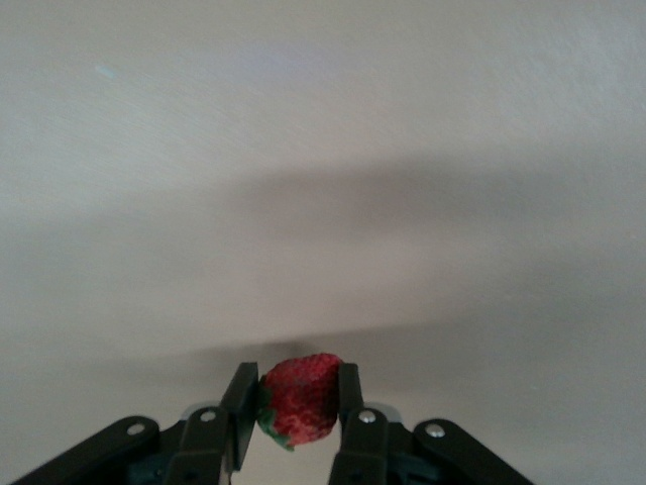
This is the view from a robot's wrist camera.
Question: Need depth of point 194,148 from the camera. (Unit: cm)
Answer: I'd say 16.0 cm.

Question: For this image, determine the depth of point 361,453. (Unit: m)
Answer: 0.095 m from the camera.

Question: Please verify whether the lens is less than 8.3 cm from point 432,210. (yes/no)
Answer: No.

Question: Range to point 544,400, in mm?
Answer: Depth: 190 mm.

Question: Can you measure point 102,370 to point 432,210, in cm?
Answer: It's about 16.8 cm.

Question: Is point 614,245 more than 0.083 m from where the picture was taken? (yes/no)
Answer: Yes.

